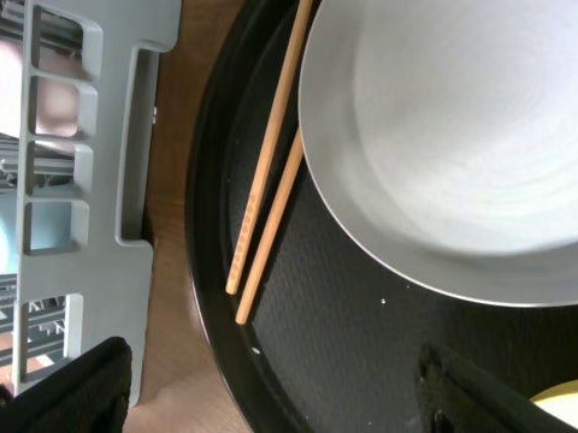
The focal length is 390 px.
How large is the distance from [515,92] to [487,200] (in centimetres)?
4.8

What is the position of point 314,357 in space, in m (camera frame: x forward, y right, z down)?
(0.237, 0.015, 0.085)

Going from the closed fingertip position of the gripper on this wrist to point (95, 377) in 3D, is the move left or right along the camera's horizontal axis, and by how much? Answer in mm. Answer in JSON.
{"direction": "left", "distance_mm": 34}

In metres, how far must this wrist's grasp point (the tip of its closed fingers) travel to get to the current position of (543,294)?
0.121

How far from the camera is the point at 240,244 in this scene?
255 millimetres

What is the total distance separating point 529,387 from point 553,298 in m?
0.049

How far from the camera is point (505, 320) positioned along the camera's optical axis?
17.9cm

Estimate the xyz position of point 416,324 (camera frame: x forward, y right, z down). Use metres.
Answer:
(0.202, 0.064, 0.055)

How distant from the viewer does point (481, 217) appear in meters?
0.182

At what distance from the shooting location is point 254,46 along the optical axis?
245mm

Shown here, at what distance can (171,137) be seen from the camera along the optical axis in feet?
1.004

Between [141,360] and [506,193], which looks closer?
[506,193]

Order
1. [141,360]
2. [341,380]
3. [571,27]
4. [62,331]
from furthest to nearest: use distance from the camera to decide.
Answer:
[141,360]
[62,331]
[341,380]
[571,27]

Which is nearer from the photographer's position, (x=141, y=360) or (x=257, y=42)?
(x=257, y=42)

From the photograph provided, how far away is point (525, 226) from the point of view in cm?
17.2

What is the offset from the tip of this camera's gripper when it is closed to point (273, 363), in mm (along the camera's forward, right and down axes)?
(161, -6, 62)

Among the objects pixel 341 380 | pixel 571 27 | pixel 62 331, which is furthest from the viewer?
pixel 62 331

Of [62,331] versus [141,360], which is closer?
[62,331]

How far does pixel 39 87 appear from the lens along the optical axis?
23.6 centimetres

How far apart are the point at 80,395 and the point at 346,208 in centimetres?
15.6

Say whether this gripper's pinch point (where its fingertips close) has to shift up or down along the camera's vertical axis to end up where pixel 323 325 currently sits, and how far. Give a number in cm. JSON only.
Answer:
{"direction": "down", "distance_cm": 3.0}

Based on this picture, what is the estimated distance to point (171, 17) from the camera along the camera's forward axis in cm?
28.7

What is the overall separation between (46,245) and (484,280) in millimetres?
270

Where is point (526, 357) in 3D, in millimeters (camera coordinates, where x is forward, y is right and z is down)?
(175, 104, 62)

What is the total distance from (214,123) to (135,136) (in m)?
0.078

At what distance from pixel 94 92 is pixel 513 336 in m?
0.281

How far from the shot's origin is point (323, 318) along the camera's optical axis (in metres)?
0.232
